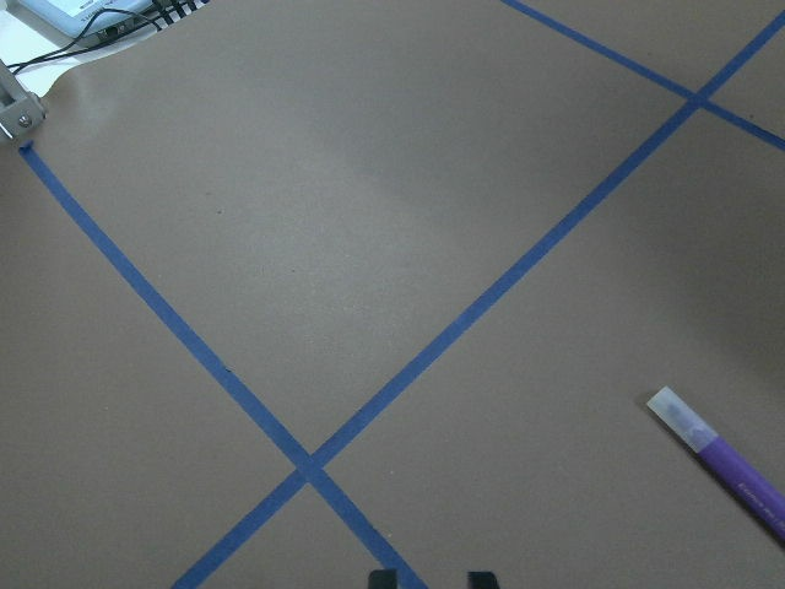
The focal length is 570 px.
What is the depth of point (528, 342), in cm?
34.9
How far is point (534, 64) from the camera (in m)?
0.468
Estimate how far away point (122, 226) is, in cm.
41.2
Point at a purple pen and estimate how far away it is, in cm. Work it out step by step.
Position in the image: (735, 474)
Endpoints: (714, 474), (736, 451)
Apparent span = sqrt((736 - 714)^2 + (474 - 451)^2) = 32 px
True span ≈ 1.7 cm
Distance = focal length * true span / apparent span = 570 * 1.7 / 32 = 30.3 cm
